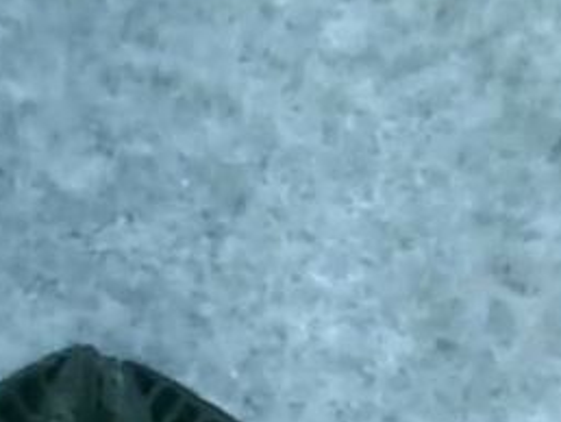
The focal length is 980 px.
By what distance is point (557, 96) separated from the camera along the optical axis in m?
0.123

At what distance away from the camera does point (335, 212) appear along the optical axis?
0.120 metres

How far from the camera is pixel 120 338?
0.116 m

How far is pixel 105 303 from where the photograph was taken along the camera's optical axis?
116 millimetres

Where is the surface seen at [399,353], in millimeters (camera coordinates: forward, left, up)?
(123, -14, -17)

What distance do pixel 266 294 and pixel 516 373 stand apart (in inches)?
1.29

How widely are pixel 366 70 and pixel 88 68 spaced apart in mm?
33

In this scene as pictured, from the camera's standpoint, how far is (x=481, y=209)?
0.123 metres

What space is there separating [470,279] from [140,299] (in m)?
0.040

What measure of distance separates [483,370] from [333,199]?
0.029m

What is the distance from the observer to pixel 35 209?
0.113 meters

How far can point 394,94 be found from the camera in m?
0.119

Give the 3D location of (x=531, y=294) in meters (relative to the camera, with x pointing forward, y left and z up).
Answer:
(0.125, -0.030, -0.010)

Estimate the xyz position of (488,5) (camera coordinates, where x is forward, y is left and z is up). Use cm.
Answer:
(12.0, -2.4, 2.4)

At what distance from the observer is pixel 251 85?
0.380 feet

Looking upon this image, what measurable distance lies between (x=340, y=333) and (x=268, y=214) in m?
0.017

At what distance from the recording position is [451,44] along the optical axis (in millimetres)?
120
